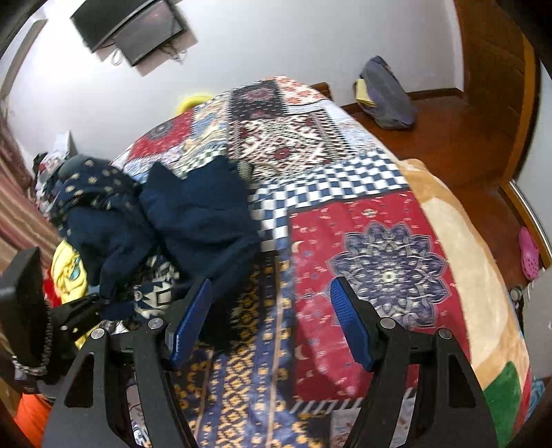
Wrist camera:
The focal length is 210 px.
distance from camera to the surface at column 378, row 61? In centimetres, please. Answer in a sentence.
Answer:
The surface at column 378, row 61 is at a depth of 81.6 cm.
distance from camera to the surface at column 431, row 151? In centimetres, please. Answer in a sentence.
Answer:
The surface at column 431, row 151 is at a depth of 81.1 cm.
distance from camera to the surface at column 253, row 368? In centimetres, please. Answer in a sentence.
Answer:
The surface at column 253, row 368 is at a depth of 15.6 cm.
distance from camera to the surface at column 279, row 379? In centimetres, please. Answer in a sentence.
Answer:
The surface at column 279, row 379 is at a depth of 14.2 cm.
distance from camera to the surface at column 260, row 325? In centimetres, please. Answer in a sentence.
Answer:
The surface at column 260, row 325 is at a depth of 18.4 cm.
